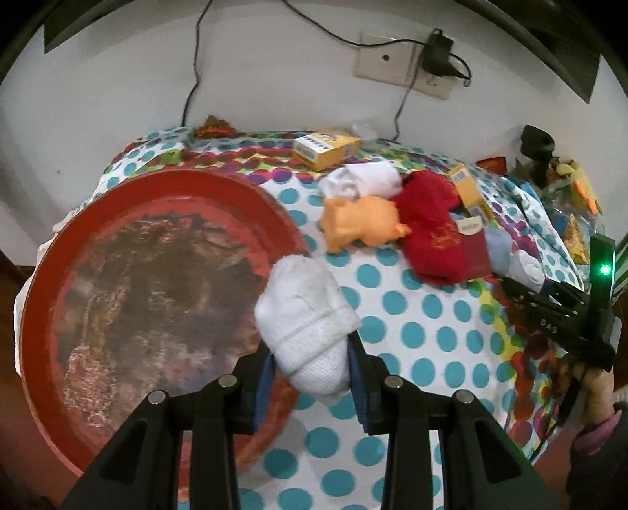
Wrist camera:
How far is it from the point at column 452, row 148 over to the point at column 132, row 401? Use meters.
Roughly 0.60 metres
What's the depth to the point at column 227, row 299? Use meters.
Roughly 0.19 metres
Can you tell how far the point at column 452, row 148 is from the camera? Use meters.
Roughly 0.37 metres
